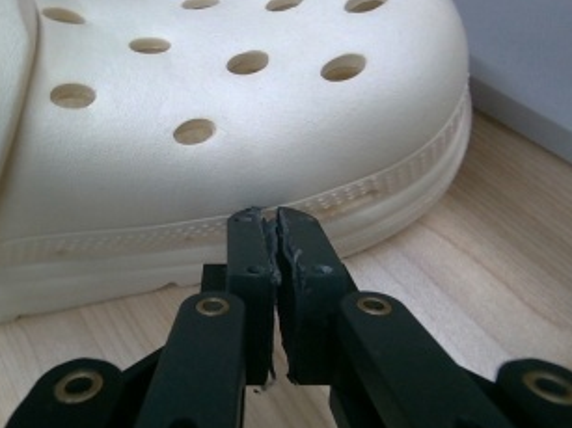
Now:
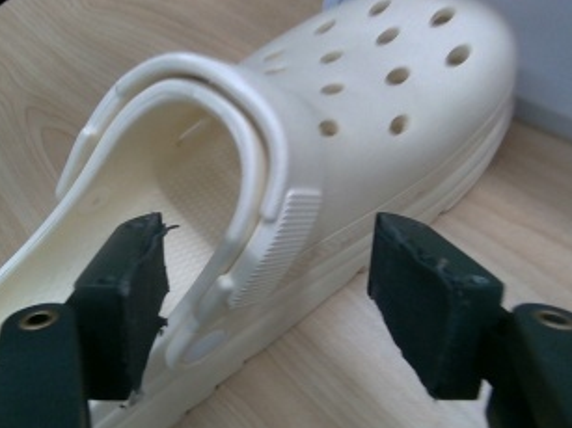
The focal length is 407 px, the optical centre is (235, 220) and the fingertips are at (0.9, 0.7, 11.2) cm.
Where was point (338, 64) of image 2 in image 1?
[194, 14]
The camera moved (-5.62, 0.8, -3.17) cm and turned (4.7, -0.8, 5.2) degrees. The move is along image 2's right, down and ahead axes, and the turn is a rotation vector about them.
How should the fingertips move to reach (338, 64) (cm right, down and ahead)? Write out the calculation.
Same point in image 1: (194, 14)
Lens distortion: small
With the camera's turn undone = (194, 14) rotated by (-4.7, 0.8, -5.2) degrees = (185, 59)
Disparity in x = 185 - 338 = -153 px
Pixels from centre = 185 - 235 = -50 px
Depth = (focal length * move right - pixels from centre * move ahead) / disparity = (407 * (-5.62) - (-50) * (-3.17)) / (-153) = (-2287.34 - 158.5) / (-153) = -2445.84 / (-153) = 16.0 cm
Right of the camera = (x - centre x) * depth / focal length = (338 - 235) * 16.0 / 407 = 4.0 cm
Down from the camera = (y - centre y) * depth / focal length = (64 - 220) * 16.0 / 407 = -6.1 cm
From the fingertips = (right, down, depth) - fingertips = (4.0, -6.1, 16.0) - (0.9, 0.7, 11.2) = (3.1, -6.8, 4.8) cm
Between the fingers? no
